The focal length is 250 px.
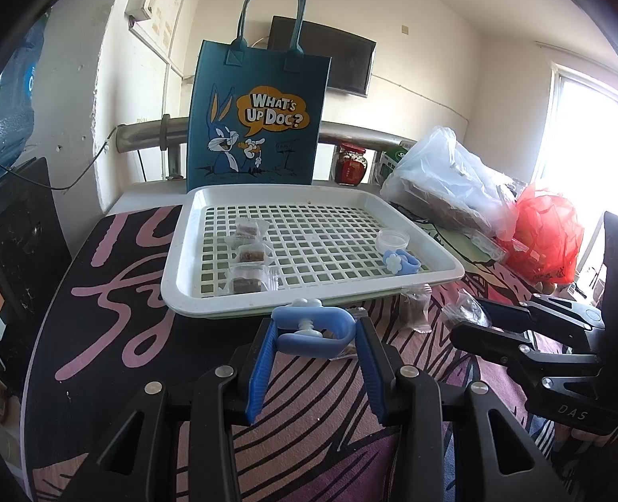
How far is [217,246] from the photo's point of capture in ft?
0.840

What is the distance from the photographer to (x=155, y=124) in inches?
15.24

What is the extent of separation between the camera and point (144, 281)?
202 millimetres

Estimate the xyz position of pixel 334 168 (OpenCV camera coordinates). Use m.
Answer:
(0.063, -0.206, 0.584)

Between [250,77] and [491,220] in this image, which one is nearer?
[250,77]

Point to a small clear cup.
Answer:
(392,240)

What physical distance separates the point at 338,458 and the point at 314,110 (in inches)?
19.98

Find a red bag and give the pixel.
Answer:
(546, 238)

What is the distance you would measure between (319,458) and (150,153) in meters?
0.816

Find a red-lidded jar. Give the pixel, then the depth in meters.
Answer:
(351, 164), 0.556 meters

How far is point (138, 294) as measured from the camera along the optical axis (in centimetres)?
18.7

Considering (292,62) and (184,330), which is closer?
(184,330)

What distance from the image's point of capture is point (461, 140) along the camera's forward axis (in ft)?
6.661

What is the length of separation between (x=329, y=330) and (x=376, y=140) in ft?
2.053

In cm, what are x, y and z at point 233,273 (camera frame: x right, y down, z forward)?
(-6.2, 1.9, 19.5)

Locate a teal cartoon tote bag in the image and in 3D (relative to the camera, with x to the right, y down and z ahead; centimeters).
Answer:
(257, 114), at (-9.8, -25.8, 40.4)

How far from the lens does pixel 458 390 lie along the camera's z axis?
6.5 centimetres

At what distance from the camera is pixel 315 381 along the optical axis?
0.505 ft

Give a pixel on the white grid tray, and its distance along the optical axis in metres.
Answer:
(313, 291), 0.180 metres

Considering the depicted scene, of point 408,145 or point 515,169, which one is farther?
point 515,169

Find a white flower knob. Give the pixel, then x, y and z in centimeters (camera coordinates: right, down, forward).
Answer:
[313,331], at (0.2, 3.9, 11.4)

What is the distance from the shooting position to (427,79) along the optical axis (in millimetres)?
1555

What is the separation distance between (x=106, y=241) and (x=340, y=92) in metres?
1.667
